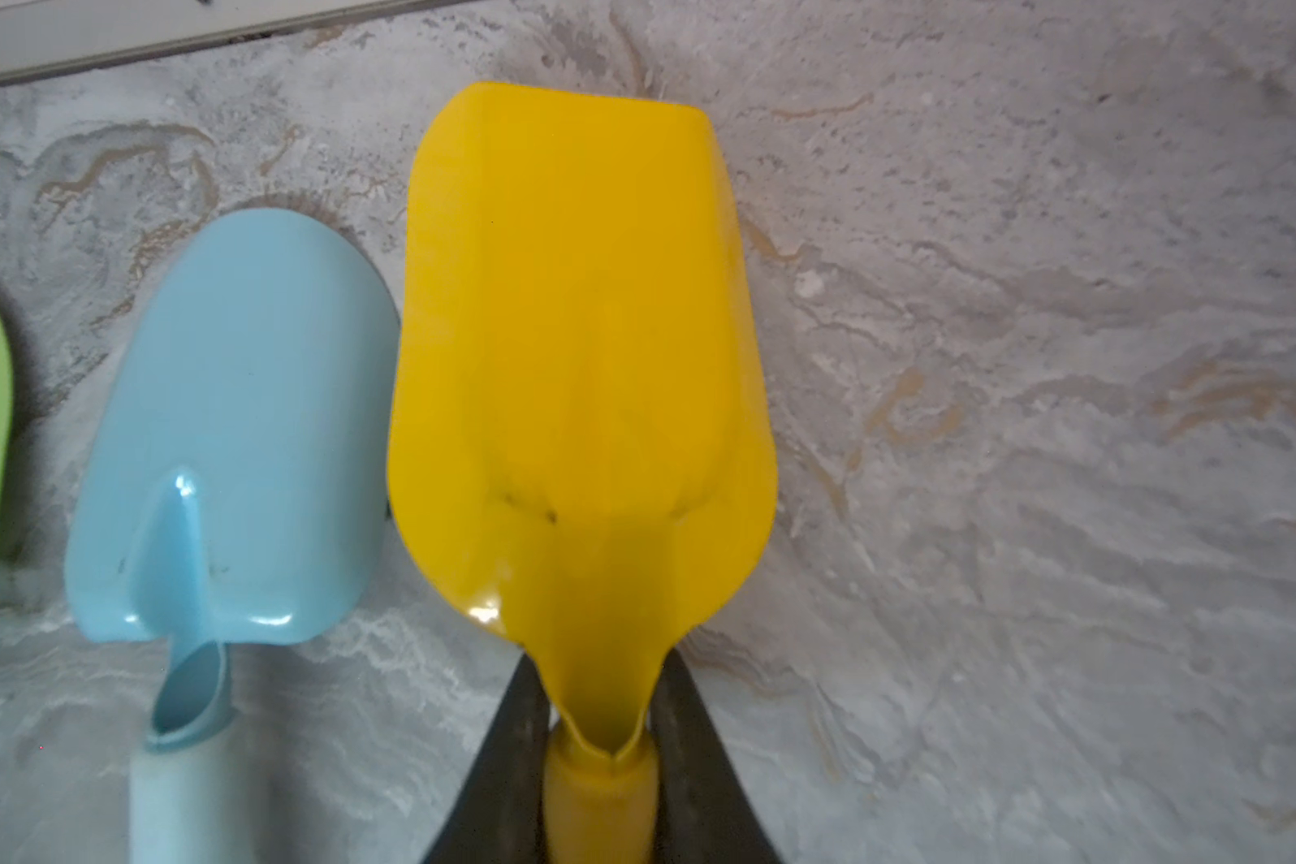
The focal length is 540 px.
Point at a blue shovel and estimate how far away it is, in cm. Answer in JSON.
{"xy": [237, 429], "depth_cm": 10.8}
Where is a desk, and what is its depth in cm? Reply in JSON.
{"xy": [1039, 312], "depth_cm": 10.5}
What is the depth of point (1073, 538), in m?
0.102
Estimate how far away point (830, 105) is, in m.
0.114
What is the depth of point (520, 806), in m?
0.067
